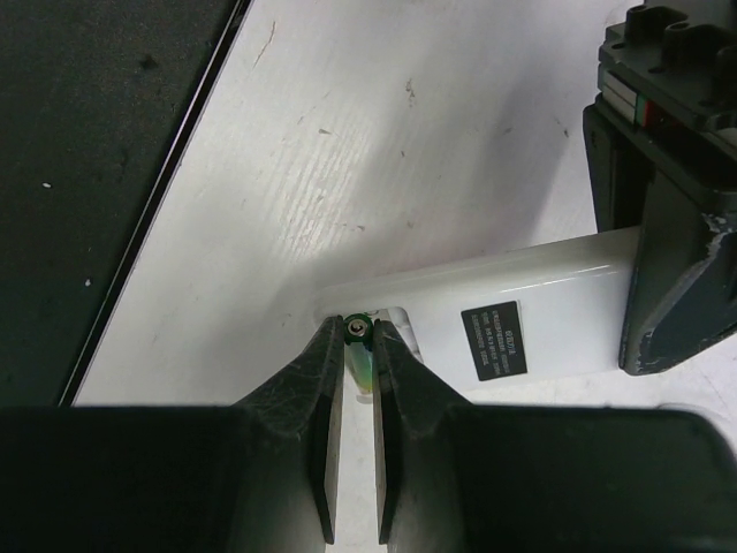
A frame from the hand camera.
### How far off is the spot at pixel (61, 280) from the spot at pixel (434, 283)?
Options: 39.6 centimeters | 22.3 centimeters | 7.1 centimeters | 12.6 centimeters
12.6 centimeters

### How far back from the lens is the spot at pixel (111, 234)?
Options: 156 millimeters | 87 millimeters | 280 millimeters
156 millimeters

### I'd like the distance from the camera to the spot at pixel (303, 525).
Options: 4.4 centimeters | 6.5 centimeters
6.5 centimeters

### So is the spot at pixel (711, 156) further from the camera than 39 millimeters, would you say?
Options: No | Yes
Yes

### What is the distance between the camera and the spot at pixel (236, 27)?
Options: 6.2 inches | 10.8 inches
6.2 inches

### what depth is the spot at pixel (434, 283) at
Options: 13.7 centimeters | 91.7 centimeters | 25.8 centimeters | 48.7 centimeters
13.7 centimeters

